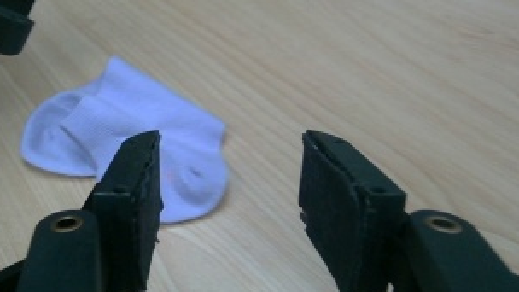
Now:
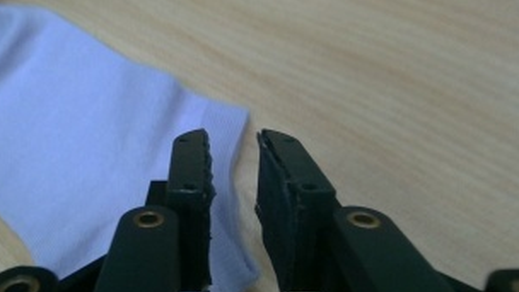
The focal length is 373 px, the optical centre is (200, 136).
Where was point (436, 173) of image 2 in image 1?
out of view
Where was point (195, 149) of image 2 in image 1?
on the gripper
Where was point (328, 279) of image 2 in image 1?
on the gripper
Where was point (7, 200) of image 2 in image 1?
out of view
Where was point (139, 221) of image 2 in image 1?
on the gripper
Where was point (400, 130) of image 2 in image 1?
out of view
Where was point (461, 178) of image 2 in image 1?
out of view
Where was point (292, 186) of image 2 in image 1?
on the gripper
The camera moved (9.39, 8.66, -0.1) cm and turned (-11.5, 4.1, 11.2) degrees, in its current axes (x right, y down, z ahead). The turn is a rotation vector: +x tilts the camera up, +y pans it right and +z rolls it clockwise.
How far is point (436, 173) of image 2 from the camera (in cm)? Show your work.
In image 1: out of view, so can't triangulate
Depth ≈ 13.0 cm
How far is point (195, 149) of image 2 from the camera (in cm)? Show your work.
In image 1: it moves with the camera, so can't triangulate
Depth ≈ 9.1 cm
